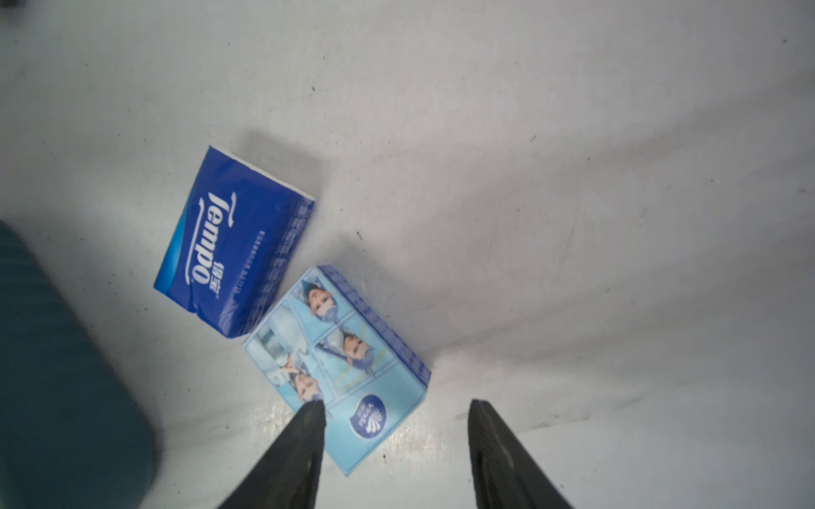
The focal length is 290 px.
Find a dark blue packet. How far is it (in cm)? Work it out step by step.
Pixel: (244, 214)
Edges: (200, 318), (263, 172)
Span in pixels = √((263 − 200)² + (318 − 172)²) = 159 px
Physical span ≈ 7.2 cm
Depth = focal length × physical span ÷ span in pixels = 290 × 7.2 ÷ 159 = 13.1 cm
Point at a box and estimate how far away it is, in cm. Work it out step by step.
Pixel: (329, 354)
Edges: (277, 303), (394, 429)
Span in pixels = √((394 − 277)² + (429 − 303)²) = 172 px
Physical span ≈ 7.3 cm
Depth = focal length × physical span ÷ span in pixels = 290 × 7.3 ÷ 172 = 12.3 cm
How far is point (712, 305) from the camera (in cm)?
12.3
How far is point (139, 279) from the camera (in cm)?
17.3
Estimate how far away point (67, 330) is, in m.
0.164
